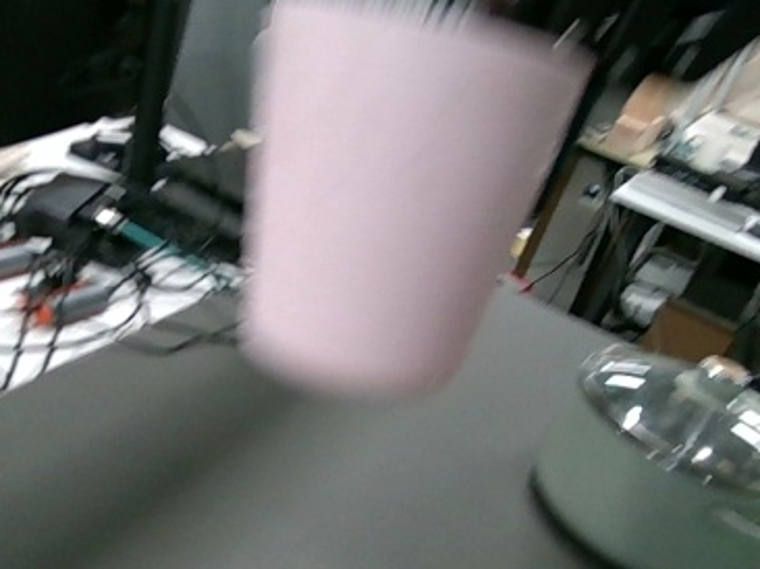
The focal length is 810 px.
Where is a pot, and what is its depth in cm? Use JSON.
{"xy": [680, 474], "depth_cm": 69.9}
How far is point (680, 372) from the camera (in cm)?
81.0
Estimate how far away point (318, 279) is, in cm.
25.5
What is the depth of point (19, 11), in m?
0.817
